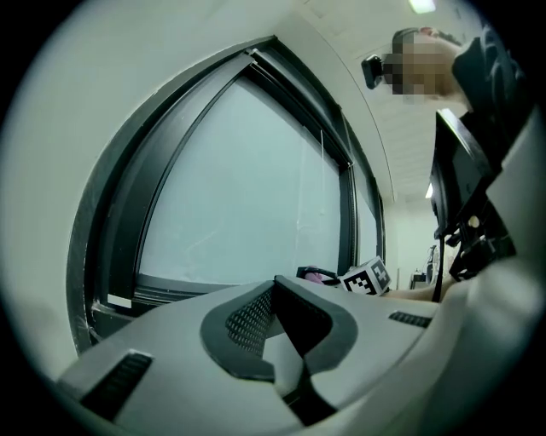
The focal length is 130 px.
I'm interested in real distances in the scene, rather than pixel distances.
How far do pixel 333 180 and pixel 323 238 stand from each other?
1.298 feet

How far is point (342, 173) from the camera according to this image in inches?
31.14

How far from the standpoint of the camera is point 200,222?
0.242 metres

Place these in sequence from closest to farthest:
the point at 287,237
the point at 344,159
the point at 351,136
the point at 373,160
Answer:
the point at 287,237
the point at 344,159
the point at 351,136
the point at 373,160

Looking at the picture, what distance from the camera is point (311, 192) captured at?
1.765 feet

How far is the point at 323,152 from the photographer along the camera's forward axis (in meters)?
0.691

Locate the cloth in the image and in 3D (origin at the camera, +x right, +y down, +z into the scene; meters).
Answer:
[314,274], at (0.113, 0.162, 0.340)

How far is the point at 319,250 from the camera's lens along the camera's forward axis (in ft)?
1.736

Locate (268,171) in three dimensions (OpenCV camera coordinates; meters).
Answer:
(-0.020, -0.144, 0.384)

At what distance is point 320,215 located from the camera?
563 mm

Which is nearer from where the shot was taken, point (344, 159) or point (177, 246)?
point (177, 246)

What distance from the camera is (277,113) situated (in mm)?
457

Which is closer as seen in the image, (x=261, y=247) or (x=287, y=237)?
(x=261, y=247)

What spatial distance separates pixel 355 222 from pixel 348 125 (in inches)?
53.84

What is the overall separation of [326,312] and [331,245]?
0.615 meters

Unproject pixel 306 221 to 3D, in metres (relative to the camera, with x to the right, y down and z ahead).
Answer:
(0.123, 0.015, 0.488)

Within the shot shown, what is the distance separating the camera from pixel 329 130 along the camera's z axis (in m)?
0.581

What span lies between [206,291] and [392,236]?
135.70 inches
